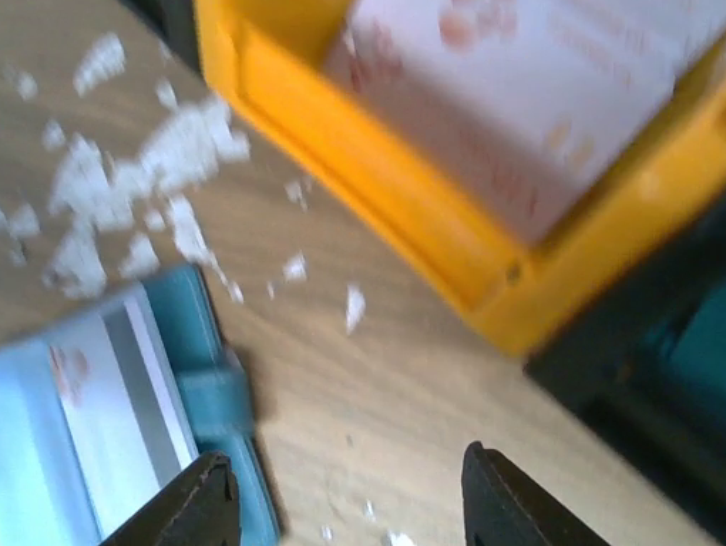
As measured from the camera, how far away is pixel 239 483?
0.186 meters

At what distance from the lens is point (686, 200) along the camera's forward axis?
3.58 inches

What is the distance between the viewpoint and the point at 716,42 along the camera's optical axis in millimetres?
138

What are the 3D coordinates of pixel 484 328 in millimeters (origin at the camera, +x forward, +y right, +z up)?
(135, 29, -13)

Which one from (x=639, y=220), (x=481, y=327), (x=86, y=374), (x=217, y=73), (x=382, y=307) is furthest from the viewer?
(x=86, y=374)

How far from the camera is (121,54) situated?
217 mm

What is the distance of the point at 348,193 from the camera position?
0.485ft

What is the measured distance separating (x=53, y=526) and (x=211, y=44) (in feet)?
0.615

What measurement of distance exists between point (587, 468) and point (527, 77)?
4.41 inches

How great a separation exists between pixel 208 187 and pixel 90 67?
0.076 m

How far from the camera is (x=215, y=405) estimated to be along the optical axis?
18.0 cm

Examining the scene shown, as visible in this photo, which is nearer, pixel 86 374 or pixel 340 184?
pixel 340 184

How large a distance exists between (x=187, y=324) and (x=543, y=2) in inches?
5.93

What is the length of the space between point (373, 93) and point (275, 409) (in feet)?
0.362

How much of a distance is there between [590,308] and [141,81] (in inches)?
7.26

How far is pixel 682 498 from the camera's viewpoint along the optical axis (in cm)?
12.2

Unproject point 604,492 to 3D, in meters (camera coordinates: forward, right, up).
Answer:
(0.158, 0.069, -0.063)

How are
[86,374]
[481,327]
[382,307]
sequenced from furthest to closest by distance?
1. [86,374]
2. [382,307]
3. [481,327]

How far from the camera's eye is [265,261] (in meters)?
0.194

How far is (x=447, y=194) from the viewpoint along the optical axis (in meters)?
0.129

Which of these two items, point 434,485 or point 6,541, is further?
point 6,541

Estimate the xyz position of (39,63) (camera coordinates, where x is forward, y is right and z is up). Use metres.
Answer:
(0.230, -0.136, 0.088)

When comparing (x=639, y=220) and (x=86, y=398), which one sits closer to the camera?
(x=639, y=220)
